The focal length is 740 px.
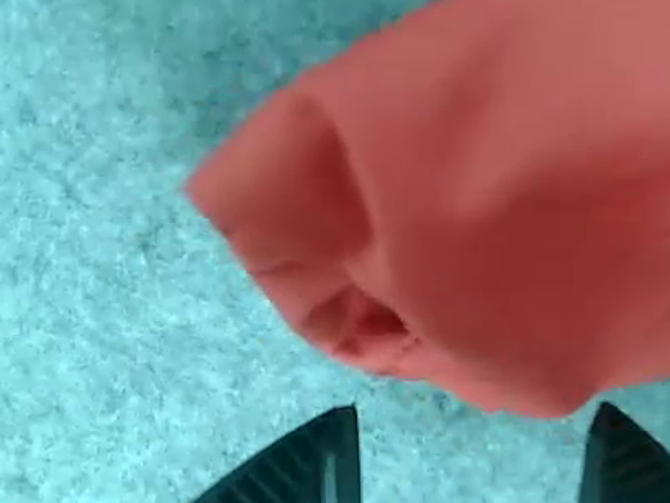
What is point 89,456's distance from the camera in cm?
18.0

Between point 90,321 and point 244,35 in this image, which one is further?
point 90,321

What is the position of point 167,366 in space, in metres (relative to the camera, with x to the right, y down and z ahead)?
(-0.038, 0.026, 0.171)

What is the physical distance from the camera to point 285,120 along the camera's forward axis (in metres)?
0.14

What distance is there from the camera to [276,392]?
169mm

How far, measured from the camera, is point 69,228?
0.17m

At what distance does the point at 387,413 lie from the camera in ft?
0.55

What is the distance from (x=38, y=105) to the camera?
0.523 feet

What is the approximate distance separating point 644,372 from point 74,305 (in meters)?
0.12

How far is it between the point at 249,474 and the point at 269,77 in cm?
7.9

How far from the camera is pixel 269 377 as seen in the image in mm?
168

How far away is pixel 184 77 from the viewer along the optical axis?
154mm

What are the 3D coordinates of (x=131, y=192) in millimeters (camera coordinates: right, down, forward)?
(-42, -12, 161)

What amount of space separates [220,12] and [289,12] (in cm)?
1.3

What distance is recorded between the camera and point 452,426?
16.5 centimetres

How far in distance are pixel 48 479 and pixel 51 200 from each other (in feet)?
0.23

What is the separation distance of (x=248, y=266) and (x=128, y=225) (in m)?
0.04

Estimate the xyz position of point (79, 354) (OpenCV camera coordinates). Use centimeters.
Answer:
(-5.8, 2.4, 17.3)

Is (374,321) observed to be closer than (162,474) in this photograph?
Yes

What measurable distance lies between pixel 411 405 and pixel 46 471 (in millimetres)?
90
